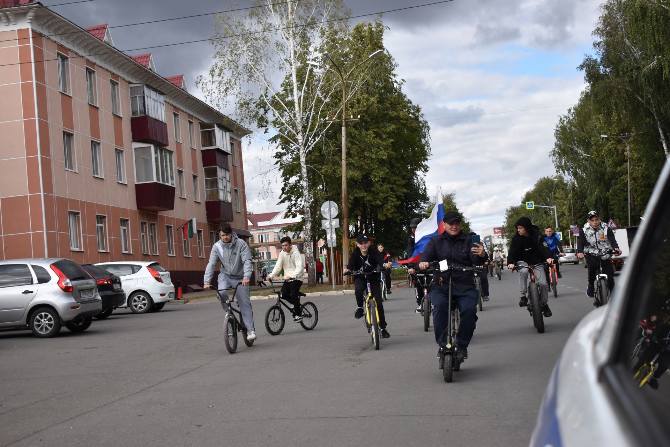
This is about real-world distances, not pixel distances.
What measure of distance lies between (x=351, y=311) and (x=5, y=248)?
15.4 metres

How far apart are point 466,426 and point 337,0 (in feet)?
104

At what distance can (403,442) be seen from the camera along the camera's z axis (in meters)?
5.19

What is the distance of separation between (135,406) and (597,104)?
3889 centimetres

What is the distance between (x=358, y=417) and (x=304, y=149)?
99.4 ft

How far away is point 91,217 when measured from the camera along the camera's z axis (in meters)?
30.8

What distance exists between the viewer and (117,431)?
610 cm

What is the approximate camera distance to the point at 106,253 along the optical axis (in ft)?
105

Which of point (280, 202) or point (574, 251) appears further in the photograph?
point (574, 251)

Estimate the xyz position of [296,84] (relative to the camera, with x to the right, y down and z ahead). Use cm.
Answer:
(-184, -664, 3516)

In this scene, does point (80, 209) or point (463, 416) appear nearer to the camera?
point (463, 416)

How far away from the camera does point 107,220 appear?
32406mm

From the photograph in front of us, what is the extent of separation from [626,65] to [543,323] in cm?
3080

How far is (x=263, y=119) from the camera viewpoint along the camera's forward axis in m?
36.3

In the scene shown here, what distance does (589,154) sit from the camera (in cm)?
6731

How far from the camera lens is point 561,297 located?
18.9m

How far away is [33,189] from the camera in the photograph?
27.2 meters

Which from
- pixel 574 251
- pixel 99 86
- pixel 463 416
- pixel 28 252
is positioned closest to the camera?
pixel 463 416

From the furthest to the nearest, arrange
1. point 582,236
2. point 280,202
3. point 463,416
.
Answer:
point 280,202, point 582,236, point 463,416

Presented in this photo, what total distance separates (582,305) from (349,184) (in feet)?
90.5

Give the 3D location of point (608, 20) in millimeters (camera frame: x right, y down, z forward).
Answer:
(15594, -11589, 41906)

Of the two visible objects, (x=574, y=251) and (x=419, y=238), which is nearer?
(x=419, y=238)

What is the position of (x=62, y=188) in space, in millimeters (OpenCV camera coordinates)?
(-10621, -1347, 28688)
